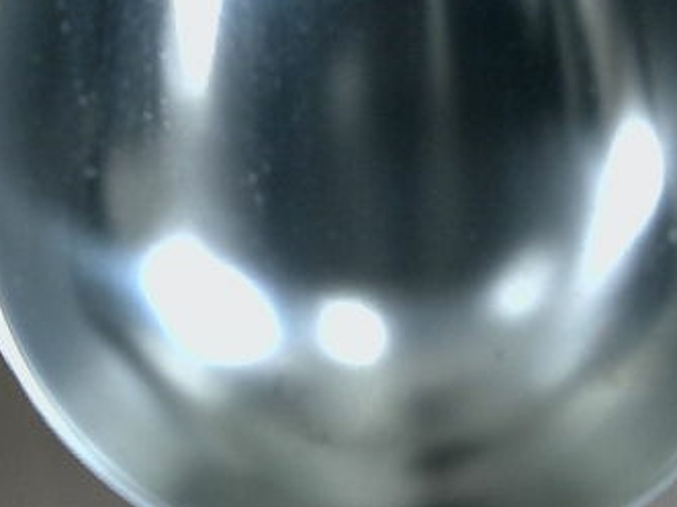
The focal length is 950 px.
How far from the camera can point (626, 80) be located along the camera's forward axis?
0.466ft

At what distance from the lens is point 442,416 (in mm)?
130

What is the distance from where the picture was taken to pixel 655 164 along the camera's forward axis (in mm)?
142

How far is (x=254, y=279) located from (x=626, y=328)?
54 mm

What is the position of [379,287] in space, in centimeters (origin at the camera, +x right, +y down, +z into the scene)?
(0.6, 0.5, 13.5)

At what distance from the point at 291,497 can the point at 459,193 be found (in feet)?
0.163

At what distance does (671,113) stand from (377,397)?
0.199 ft

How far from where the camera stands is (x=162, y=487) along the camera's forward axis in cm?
11.7

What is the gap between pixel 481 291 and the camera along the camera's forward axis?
13.6cm

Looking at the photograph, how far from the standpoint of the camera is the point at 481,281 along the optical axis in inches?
5.36

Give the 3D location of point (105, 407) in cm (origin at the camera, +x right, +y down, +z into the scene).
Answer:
(-3.1, 2.0, 12.2)

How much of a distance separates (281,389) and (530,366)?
1.40 inches

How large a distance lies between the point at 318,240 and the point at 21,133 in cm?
4.3

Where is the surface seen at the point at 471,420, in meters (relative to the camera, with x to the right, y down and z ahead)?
(0.018, 0.023, 0.130)

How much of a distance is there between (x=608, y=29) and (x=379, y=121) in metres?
0.036

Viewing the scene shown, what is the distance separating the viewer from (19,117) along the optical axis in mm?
129

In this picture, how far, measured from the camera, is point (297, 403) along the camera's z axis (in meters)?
0.129

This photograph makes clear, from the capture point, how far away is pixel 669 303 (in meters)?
0.139
